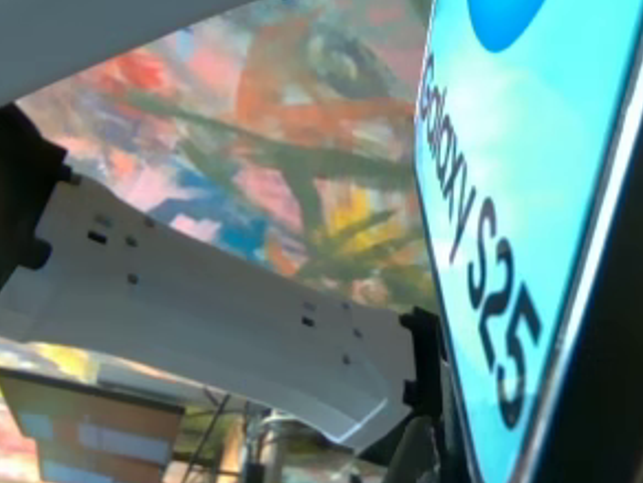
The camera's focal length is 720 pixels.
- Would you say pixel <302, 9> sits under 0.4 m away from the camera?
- no
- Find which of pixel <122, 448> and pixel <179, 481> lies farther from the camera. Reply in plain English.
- Pixel <179, 481>, I'd say.
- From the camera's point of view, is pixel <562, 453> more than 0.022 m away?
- yes
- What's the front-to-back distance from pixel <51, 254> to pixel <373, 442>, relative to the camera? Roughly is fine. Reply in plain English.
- Estimated 0.07 m.
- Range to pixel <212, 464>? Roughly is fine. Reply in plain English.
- About 1.96 m.
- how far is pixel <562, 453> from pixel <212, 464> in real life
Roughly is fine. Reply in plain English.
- Roughly 2.01 m.
